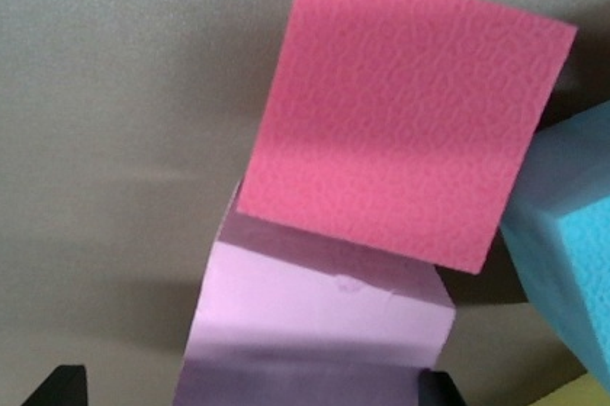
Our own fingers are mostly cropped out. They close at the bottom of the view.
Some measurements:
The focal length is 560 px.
gap between jaw tips and the light pink block at (315, 329)?
A: 0.7 in
B: 1.6 in
C: 0.4 in
D: 1.0 in
B
